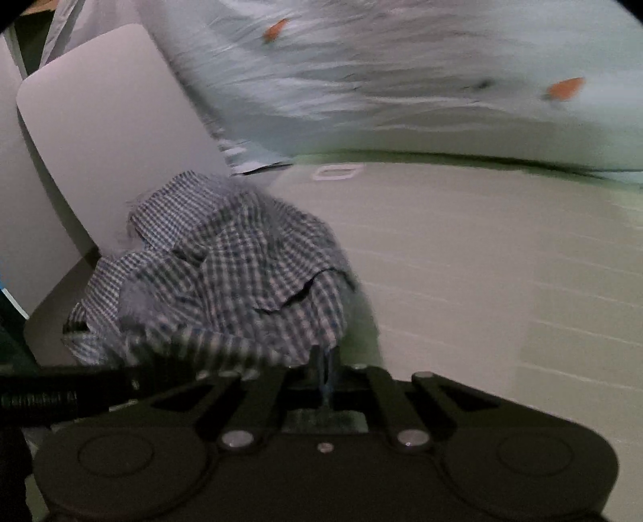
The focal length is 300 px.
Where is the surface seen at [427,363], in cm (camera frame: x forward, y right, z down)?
(22.1, 7.9, 6.9)

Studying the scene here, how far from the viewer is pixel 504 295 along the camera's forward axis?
0.236 metres

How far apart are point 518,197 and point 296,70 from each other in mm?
397

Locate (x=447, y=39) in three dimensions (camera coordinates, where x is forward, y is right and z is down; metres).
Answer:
(0.276, 0.156, -0.310)

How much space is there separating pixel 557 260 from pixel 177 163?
70.1 cm

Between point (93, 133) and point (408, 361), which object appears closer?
point (408, 361)

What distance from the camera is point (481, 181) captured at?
36.2 centimetres

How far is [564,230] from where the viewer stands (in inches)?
10.13

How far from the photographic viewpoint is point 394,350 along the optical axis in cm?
24.0

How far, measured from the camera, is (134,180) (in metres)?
0.509

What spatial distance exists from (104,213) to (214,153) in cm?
29.5

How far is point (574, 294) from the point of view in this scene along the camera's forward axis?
0.206 metres

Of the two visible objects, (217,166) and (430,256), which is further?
(217,166)

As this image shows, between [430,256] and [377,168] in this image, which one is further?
[377,168]

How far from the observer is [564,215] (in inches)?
10.72

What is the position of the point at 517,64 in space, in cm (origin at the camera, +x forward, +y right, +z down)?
(24.8, 24.2, -26.9)

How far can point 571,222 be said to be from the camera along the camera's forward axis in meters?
0.260

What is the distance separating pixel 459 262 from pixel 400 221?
0.102 metres

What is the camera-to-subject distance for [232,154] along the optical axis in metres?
0.648

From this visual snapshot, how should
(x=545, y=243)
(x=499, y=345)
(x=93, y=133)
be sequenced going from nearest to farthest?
(x=499, y=345) → (x=545, y=243) → (x=93, y=133)

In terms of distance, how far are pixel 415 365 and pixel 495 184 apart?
283 millimetres

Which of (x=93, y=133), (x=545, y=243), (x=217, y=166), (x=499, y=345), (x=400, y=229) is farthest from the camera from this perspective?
(x=217, y=166)

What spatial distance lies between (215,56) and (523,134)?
0.572 metres
